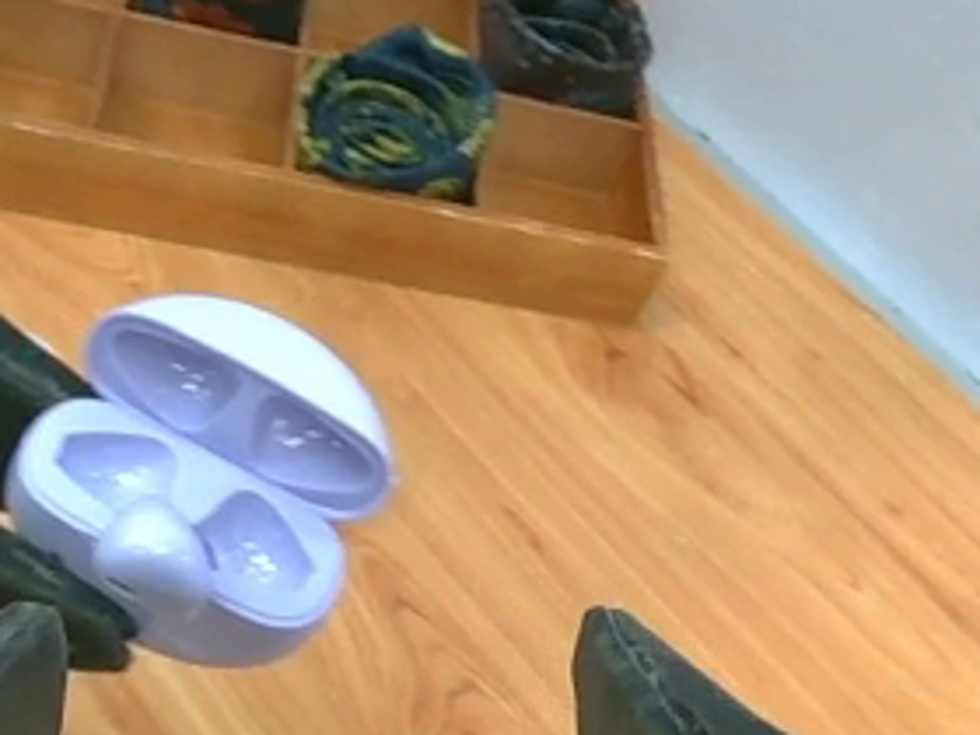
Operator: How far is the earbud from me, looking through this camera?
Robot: about 183 mm
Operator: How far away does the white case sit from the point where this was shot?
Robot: about 189 mm
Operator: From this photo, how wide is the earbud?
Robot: about 17 mm
